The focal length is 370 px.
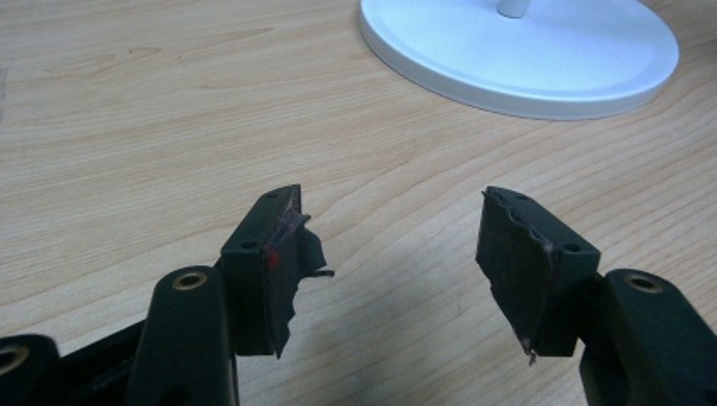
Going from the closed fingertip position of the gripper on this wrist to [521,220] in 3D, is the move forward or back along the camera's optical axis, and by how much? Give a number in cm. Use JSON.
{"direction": "back", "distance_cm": 2.8}

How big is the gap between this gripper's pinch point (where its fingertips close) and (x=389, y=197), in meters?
0.050

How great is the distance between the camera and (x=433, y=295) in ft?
0.441

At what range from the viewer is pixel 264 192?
0.160 meters

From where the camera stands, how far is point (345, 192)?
16.3cm

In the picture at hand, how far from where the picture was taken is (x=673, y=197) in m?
0.167

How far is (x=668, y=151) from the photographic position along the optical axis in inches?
7.33

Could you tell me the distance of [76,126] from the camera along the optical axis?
18.2 cm

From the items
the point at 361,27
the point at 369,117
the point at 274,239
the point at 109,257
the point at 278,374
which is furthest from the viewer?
the point at 361,27

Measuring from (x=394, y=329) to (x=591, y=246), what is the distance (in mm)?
73

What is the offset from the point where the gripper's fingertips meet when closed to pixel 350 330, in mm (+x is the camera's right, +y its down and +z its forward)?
(-13, 42, 14)

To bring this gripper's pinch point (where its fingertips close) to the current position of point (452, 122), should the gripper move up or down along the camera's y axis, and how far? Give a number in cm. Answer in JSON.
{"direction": "up", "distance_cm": 4.5}

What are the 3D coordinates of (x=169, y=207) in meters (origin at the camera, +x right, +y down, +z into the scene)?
(-0.079, 0.002, 0.154)

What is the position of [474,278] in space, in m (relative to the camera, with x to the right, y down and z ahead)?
(0.044, 0.028, 0.139)

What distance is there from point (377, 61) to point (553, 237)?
181mm

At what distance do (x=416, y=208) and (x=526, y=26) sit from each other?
17.1 cm

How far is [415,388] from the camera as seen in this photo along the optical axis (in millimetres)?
115

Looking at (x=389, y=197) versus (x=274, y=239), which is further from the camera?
(x=389, y=197)

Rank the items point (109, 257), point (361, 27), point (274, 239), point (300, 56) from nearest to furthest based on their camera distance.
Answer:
point (274, 239), point (109, 257), point (300, 56), point (361, 27)

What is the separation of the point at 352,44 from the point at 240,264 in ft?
0.669

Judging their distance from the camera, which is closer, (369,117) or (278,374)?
(278,374)

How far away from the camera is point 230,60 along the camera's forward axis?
222 millimetres

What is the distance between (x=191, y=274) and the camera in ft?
0.231

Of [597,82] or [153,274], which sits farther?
[597,82]

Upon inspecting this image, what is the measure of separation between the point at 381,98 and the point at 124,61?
0.156 metres

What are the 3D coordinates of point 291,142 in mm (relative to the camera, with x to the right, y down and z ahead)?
(-33, -30, 180)

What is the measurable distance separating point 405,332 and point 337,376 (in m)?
0.027
